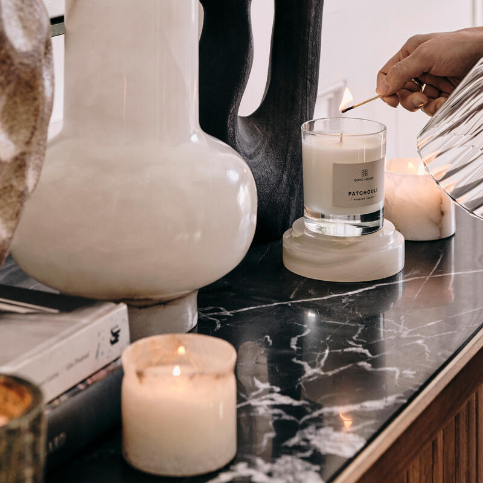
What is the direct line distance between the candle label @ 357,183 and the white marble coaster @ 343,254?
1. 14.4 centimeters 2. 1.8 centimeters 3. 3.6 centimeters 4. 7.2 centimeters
4
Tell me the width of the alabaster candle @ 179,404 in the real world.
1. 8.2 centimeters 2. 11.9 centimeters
1
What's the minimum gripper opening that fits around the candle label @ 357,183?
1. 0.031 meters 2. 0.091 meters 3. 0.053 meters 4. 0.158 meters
3
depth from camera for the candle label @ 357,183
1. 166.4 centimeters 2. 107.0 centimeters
2
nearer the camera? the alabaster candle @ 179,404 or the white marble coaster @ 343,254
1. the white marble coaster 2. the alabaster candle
2
